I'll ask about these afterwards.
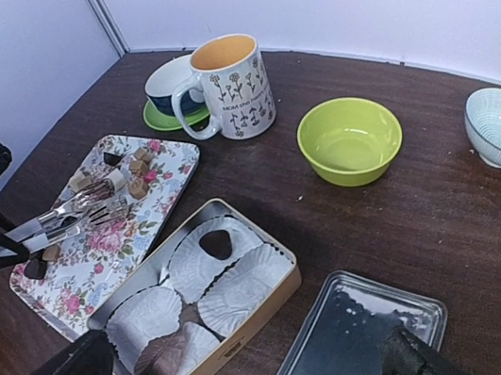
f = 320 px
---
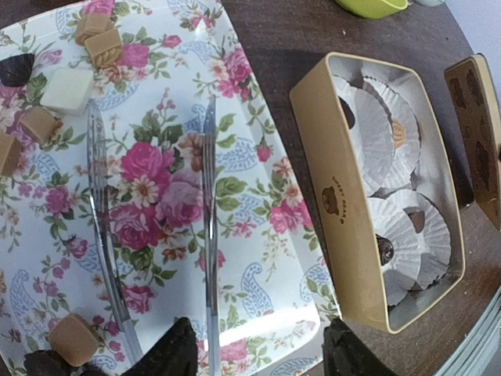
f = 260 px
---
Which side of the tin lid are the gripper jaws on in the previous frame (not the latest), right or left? left
